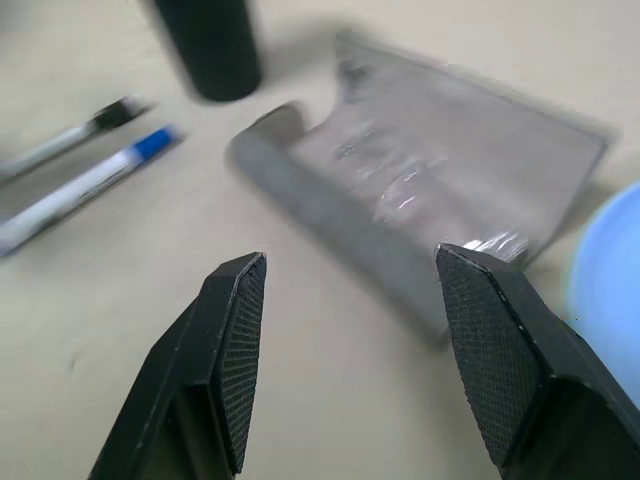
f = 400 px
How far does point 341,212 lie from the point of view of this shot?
Roughly 0.175 meters from the viewpoint.
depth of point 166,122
It's about 0.285 meters away.
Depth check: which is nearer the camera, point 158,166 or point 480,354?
Pretty sure it's point 480,354.
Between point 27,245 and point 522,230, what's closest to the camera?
That would be point 522,230.
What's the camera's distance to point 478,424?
It's roughly 0.079 meters from the lens.
